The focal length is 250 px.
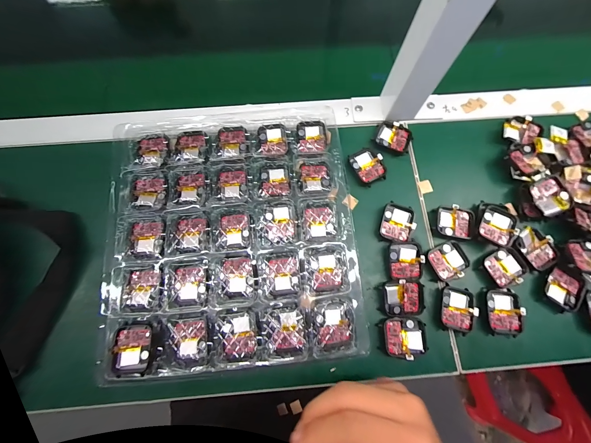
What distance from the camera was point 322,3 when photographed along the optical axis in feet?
2.25

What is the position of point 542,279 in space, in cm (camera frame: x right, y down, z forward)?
(27.4, 6.5, 27.9)

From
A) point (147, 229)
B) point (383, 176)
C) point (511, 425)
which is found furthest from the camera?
point (511, 425)

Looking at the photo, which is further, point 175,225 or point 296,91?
point 296,91

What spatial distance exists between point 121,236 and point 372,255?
280 millimetres

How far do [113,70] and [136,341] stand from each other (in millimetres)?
354

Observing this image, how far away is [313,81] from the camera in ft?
2.60

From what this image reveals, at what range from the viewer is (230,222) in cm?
28.3

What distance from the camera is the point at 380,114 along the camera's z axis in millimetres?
332

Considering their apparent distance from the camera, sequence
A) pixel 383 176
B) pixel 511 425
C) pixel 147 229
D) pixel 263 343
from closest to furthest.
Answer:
pixel 263 343
pixel 147 229
pixel 383 176
pixel 511 425

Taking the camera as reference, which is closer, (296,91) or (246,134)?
(246,134)

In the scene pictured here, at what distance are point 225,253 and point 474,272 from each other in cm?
27.9

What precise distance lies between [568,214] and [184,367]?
44.7cm

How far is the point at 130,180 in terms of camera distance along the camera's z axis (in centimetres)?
28.9

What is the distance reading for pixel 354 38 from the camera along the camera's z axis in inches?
26.73

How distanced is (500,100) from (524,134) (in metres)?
0.06

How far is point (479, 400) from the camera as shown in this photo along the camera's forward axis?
2.554 ft

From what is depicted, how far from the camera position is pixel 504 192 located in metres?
0.32

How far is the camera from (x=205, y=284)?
264 millimetres

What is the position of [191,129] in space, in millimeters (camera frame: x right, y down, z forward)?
(-130, -115, 314)

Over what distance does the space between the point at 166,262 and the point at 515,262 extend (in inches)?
14.98

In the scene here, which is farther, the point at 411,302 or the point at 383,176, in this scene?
the point at 383,176

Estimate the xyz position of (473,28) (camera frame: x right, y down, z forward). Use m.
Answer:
(0.155, -0.168, 0.219)
